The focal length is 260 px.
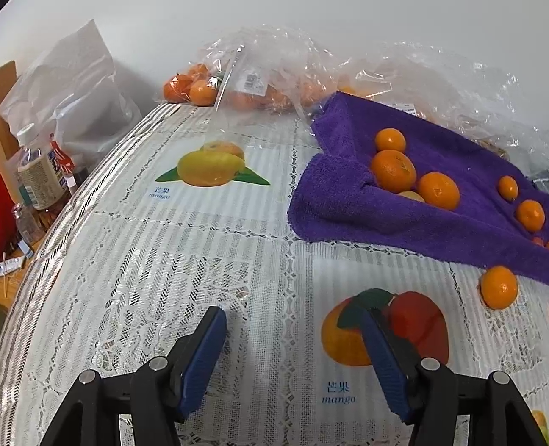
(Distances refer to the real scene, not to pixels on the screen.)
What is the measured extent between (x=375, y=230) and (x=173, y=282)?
0.12m

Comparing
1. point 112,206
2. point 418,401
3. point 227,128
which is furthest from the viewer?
point 227,128

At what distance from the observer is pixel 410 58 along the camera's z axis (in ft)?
0.99

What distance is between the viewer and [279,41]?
27.0cm

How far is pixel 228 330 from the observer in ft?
0.38

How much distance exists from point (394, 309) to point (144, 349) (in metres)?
0.14

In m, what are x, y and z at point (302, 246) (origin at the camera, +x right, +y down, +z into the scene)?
(0.017, 0.015, 0.159)

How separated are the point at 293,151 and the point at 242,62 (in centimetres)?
14.3

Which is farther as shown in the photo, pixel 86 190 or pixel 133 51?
pixel 133 51

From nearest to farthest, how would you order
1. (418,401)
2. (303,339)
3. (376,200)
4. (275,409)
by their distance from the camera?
1. (418,401)
2. (275,409)
3. (303,339)
4. (376,200)

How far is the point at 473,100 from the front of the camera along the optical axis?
297 millimetres

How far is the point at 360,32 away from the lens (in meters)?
0.31

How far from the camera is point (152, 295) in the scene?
124 mm

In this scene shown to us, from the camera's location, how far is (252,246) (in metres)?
0.15

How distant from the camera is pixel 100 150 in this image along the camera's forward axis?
323 mm

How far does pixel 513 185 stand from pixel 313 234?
0.31 meters

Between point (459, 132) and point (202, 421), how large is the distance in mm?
420

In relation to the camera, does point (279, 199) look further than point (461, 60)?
No

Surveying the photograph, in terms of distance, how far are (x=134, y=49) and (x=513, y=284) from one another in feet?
1.98

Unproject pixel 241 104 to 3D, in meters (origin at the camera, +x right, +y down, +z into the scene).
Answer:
(-0.041, -0.139, 0.283)

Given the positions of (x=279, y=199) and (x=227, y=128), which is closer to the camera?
(x=279, y=199)

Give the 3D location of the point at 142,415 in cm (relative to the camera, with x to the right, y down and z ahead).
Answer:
(-3.6, 4.9, 4.8)

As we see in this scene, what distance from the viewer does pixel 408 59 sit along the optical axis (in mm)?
304
